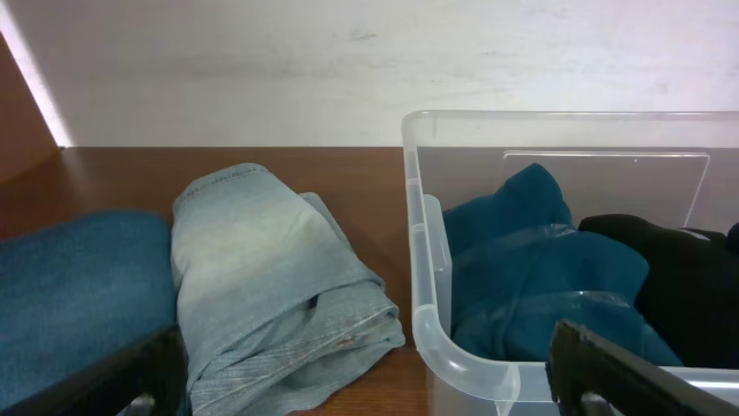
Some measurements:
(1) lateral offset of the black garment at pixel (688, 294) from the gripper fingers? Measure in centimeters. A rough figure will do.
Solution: 20 centimeters to the right
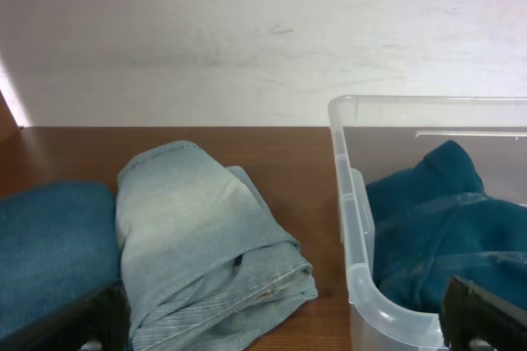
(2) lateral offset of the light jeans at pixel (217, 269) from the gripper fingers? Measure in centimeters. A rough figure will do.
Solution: 6 centimeters to the left
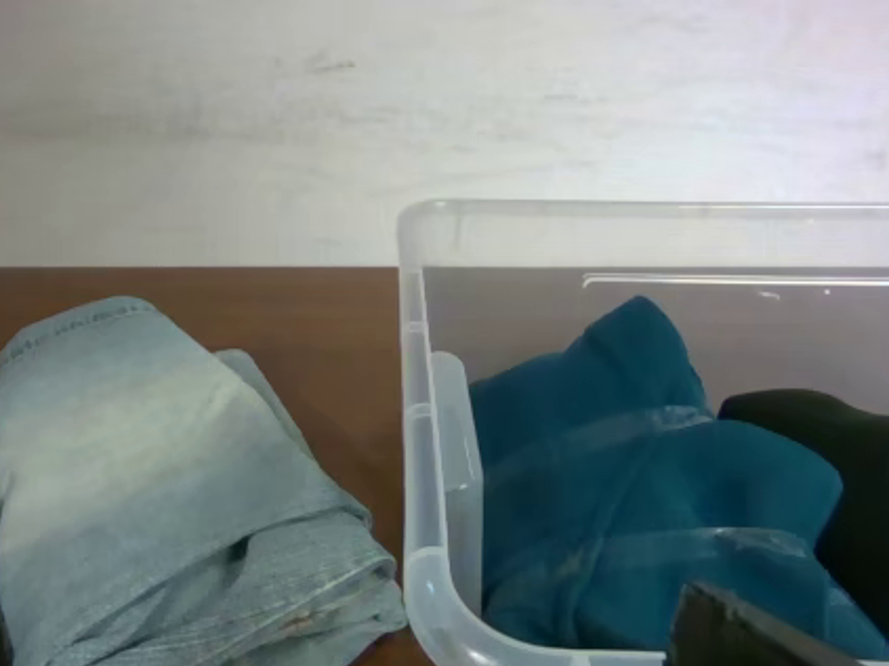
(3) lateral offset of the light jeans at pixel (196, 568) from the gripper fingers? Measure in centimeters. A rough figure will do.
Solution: 6 centimeters to the left
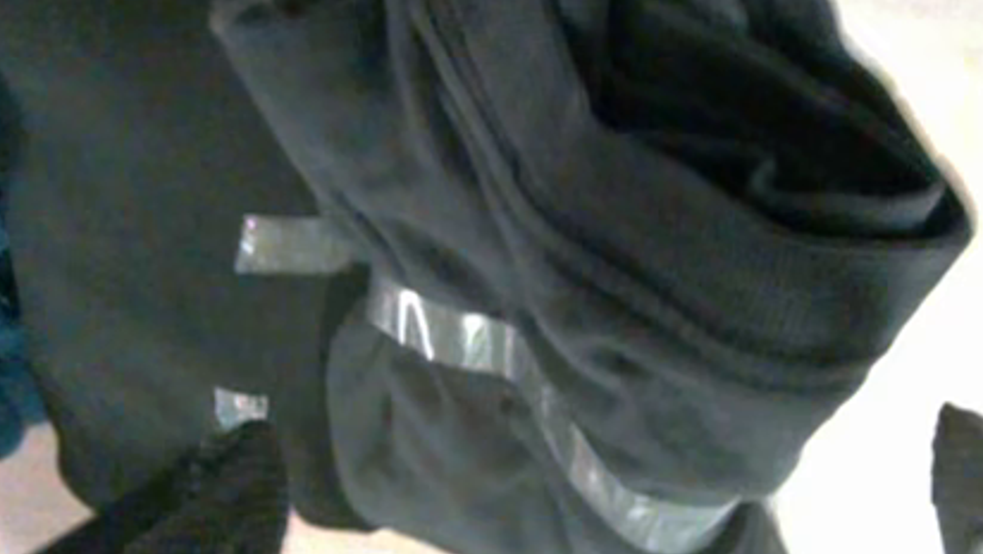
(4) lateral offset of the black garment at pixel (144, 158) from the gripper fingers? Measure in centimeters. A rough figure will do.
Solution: 10 centimeters to the left
